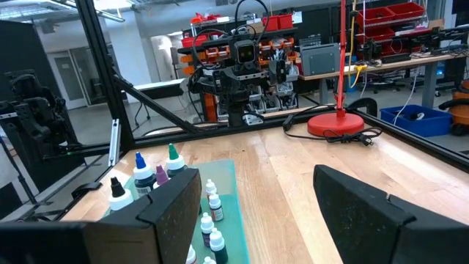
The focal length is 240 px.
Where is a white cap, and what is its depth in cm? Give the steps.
Location: (207, 224)
Opposite edges: (207, 213), (207, 233)
Apparent size = 233 − 213 = 20 px
Actual size ≈ 2.6 cm
Distance from the camera = focal length × actual size / apparent size = 240 × 2.6 / 20 = 31.2 cm
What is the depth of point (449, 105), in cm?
219.9
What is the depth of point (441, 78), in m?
2.98
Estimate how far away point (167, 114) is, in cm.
71.8
